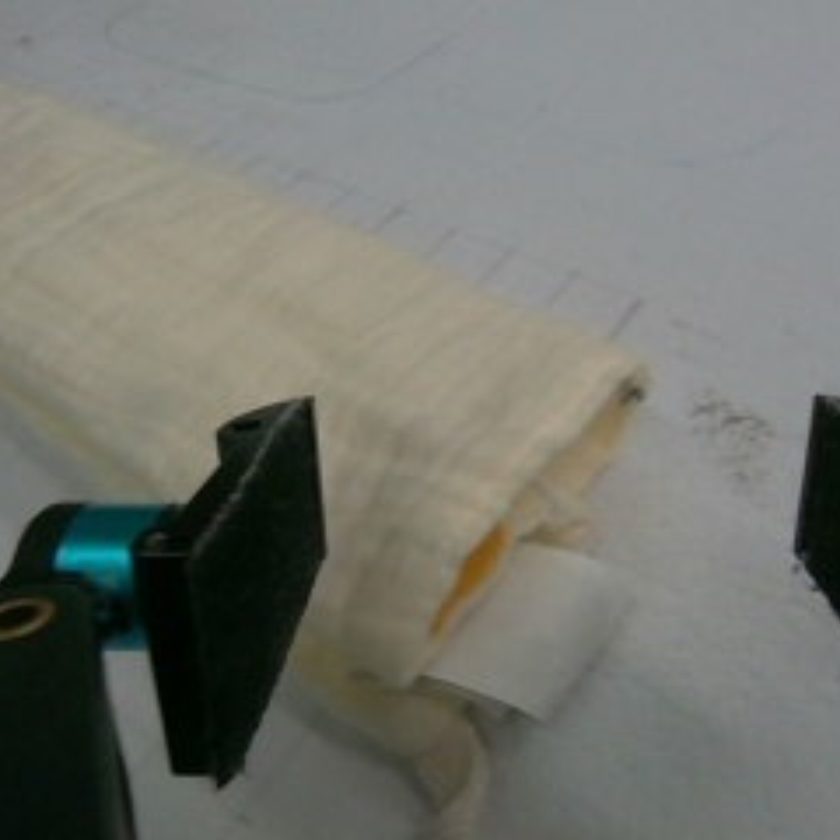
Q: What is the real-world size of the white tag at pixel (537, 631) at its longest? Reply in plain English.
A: The longest side of the white tag at pixel (537, 631) is approximately 0.034 metres.
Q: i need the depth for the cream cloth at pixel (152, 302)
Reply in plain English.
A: The cream cloth at pixel (152, 302) lies at roughly 0.180 metres from the camera.
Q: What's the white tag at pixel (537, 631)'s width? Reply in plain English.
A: The width across the white tag at pixel (537, 631) works out to 0.021 metres.
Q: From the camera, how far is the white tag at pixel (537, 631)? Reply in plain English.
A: The range from the camera to the white tag at pixel (537, 631) is 0.136 metres.
